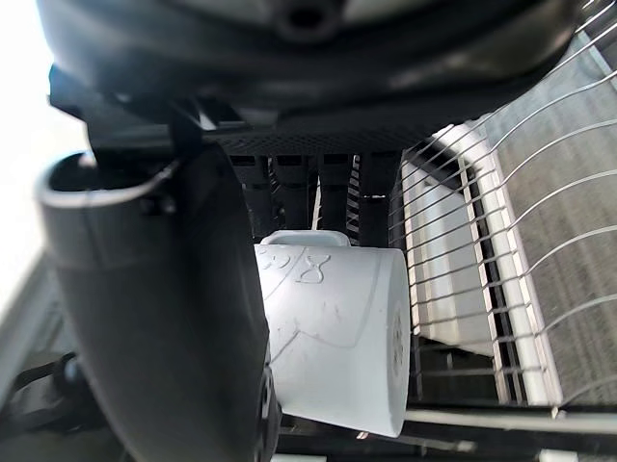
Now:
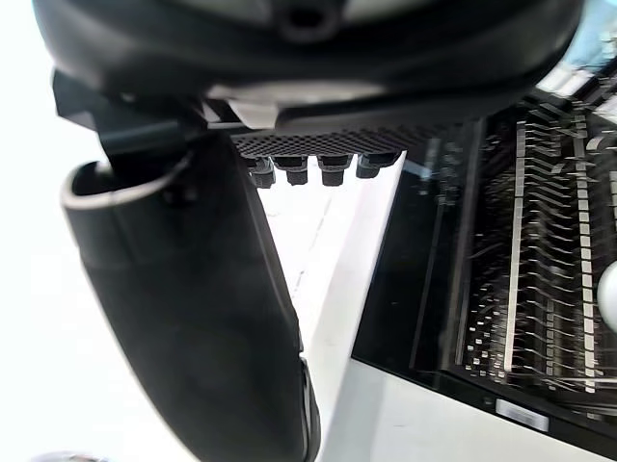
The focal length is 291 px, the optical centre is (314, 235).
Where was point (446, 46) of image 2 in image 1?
on the gripper
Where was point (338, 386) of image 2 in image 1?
out of view
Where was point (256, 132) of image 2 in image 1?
on the gripper
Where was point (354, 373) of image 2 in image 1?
out of view
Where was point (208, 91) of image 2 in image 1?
on the gripper
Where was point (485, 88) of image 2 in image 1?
on the gripper
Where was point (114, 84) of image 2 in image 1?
on the gripper
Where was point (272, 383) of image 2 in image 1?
on the gripper
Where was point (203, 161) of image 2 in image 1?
on the gripper
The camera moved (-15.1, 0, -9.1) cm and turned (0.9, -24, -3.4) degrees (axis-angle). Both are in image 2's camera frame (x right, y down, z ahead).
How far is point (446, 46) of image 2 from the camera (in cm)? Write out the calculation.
Match in image 1: it moves with the camera, so can't triangulate
Estimated depth ≈ 4.4 cm
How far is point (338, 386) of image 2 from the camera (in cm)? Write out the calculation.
Match in image 1: out of view, so can't triangulate
Estimated depth ≈ 26.6 cm
